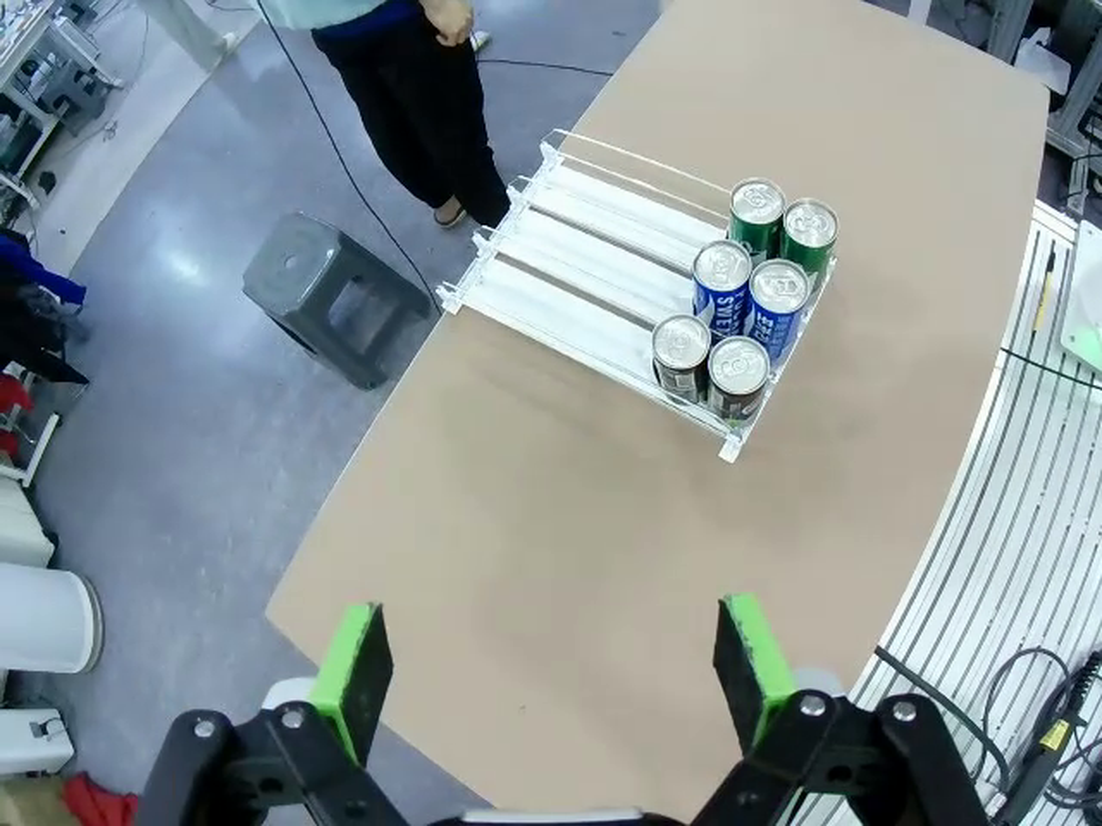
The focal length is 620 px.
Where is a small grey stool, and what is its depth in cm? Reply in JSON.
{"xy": [307, 258], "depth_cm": 142.6}
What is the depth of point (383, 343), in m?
1.767
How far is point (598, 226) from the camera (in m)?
0.706
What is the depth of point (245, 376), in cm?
189.2
